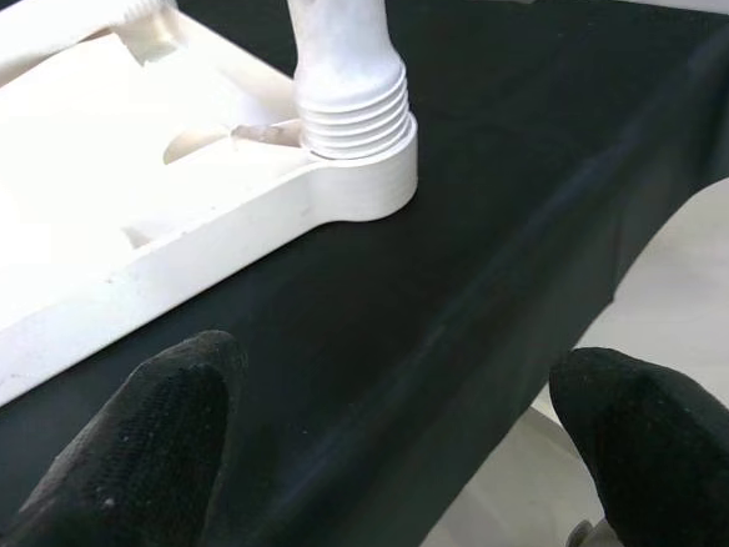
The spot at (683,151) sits 13in from the camera.
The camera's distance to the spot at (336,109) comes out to 9in.
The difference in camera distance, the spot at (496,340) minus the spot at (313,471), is 2in.
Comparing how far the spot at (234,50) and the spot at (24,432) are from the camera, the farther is the spot at (234,50).
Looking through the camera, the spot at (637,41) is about 14in away.
